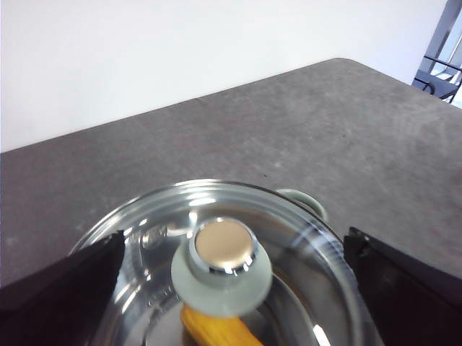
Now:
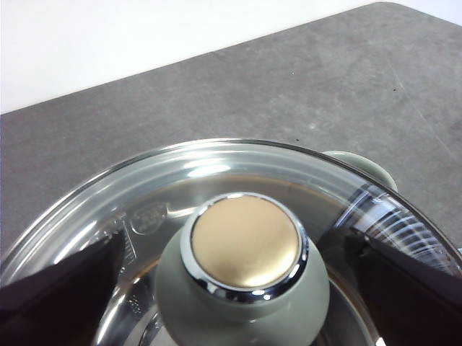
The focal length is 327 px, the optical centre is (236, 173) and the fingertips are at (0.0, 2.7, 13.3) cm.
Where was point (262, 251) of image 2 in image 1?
[233, 250]
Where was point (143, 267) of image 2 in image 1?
[151, 270]
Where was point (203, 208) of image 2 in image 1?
[201, 226]
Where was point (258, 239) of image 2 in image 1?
[232, 244]
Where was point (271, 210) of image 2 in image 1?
[239, 228]
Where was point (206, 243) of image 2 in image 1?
[203, 245]
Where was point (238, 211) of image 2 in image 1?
[221, 229]
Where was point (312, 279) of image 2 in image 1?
[260, 268]
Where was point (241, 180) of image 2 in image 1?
[222, 209]
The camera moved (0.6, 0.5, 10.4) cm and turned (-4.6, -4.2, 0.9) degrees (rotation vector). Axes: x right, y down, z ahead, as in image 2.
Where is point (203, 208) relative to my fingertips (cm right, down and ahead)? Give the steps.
In image 1: (201, 226)
Lens distortion: small
Corrected for the turn = (201, 226) rotated by (4.6, 4.2, -0.9) degrees = (226, 199)
Disparity in x = 226 - 203 = 23 px
Pixels from centre = 226 - 236 = -10 px
Depth = (focal length × move right - pixels from centre × move ahead) / disparity = (327 × 0.6 - (-10) × 10.4) / 23 = (196.2 - (-104)) / 23 = 300.2 / 23 = 13.1 cm
Right of the camera = (x - centre x) × depth / focal length = (203 - 236) × 13.1 / 327 = -1.3 cm
Down from the camera = (y - centre y) × depth / focal length = (208 - 173) × 13.1 / 327 = 1.4 cm
Offset = (right, down, depth) - fingertips = (-1.3, 1.4, 13.1) - (0.0, 2.7, 13.3) = (-1.3, -1.3, -0.2) cm
Would closing now pinch that exact spot? maybe
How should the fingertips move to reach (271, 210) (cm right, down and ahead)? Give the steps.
In image 1: (239, 228)
Lens distortion: small, but the point shifts too little to triangulate reliably
Depth by eye ≈ 12.7 cm
Right of the camera = (x - centre x) × depth / focal length = (271 - 236) × 12.7 / 327 = 1.4 cm
Down from the camera = (y - centre y) × depth / focal length = (210 - 173) × 12.7 / 327 = 1.4 cm
Offset = (right, down, depth) - fingertips = (1.4, 1.4, 12.7) - (0.0, 2.7, 13.3) = (1.4, -1.3, -0.6) cm
Would closing now pinch that exact spot? maybe
